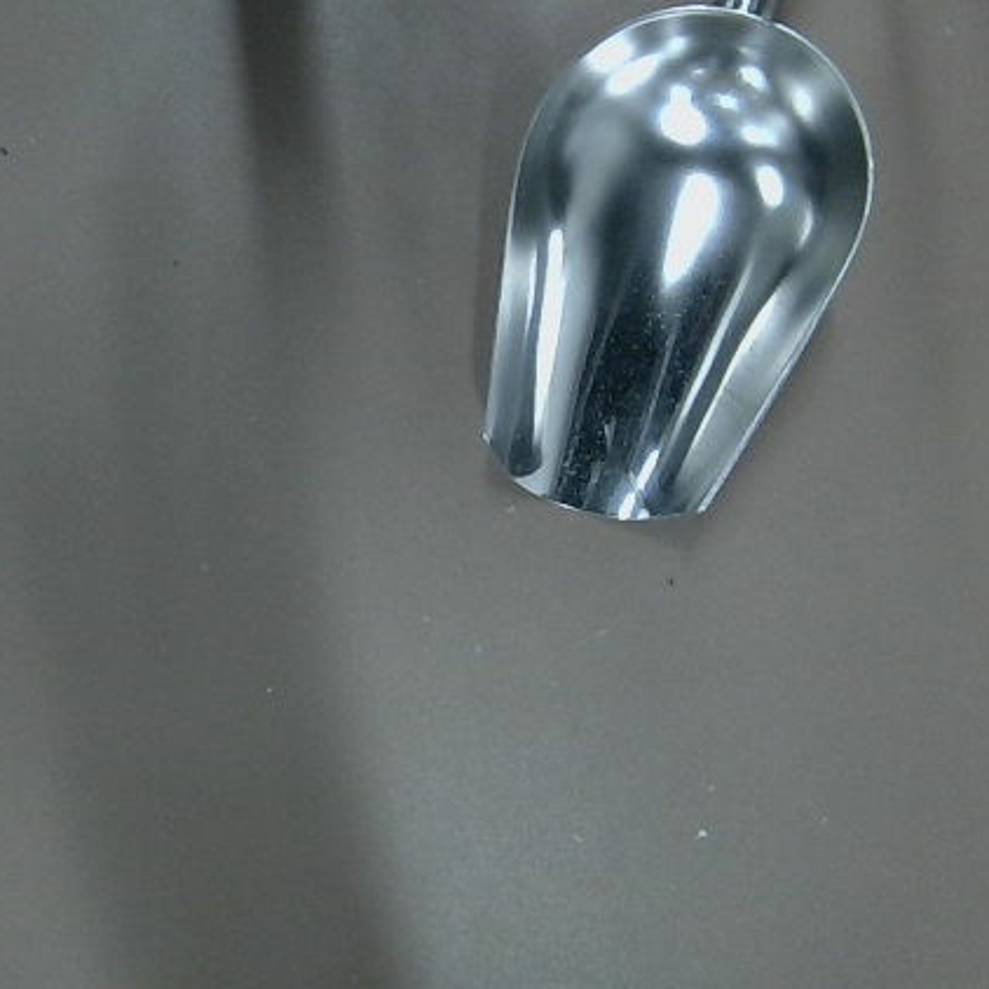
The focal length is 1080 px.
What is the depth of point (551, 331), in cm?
32.0
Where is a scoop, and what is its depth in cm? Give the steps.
Location: (683, 263)
Opposite edges: (525, 144), (864, 228)
Size in the image = sqrt((864 - 525)^2 + (228 - 144)^2) = 349 px
Actual size: about 10.0 cm
Distance = focal length * actual size / size in the image = 1080 * 10.0 / 349 = 30.9 cm
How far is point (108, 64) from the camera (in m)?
0.342
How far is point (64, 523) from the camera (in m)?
0.343
